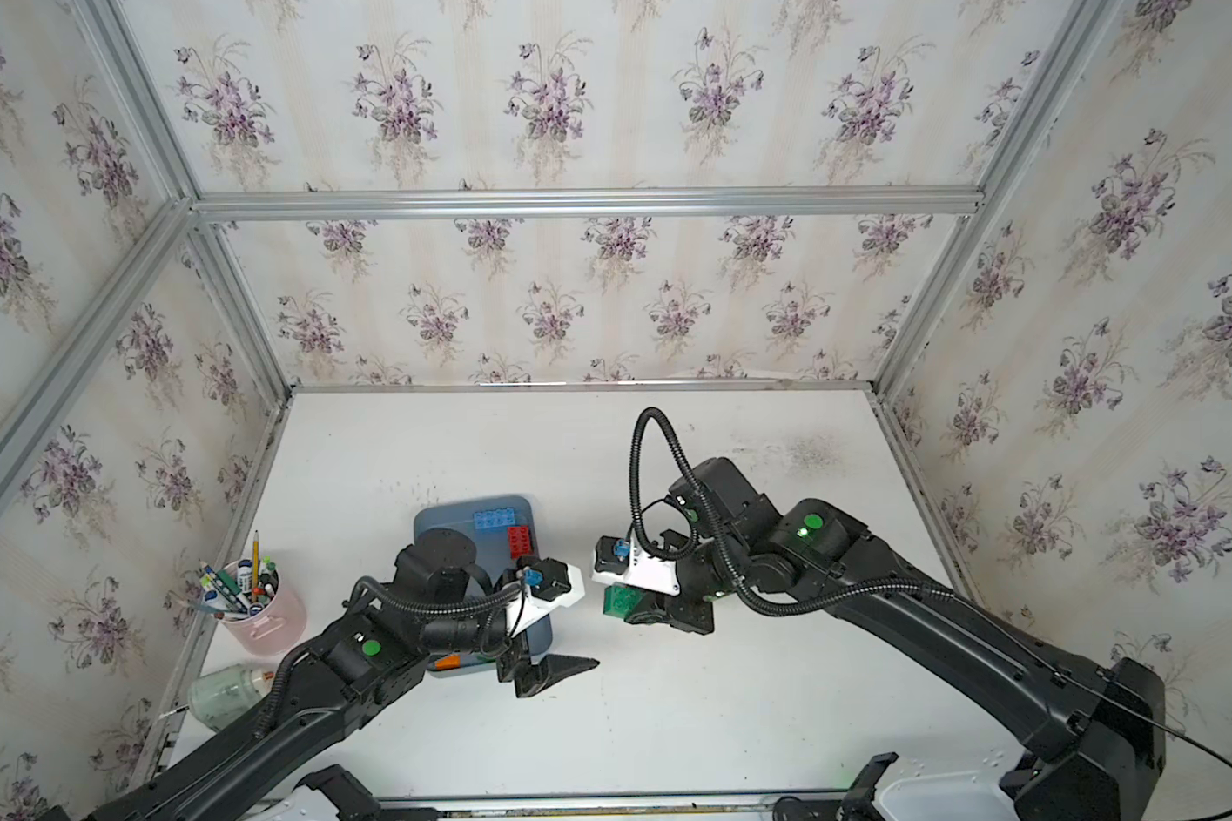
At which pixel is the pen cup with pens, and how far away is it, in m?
(257, 607), 0.821 m
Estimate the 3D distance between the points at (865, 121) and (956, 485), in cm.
61.0
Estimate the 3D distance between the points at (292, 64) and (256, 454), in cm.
65.9
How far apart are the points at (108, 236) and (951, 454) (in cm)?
131.7
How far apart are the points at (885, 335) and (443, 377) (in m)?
0.849
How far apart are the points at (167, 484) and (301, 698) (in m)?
0.598
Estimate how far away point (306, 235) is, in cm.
103.5
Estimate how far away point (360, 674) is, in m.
0.530
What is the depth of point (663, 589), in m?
0.649
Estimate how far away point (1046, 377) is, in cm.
89.8
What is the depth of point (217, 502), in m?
1.072
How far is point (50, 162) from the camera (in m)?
0.735
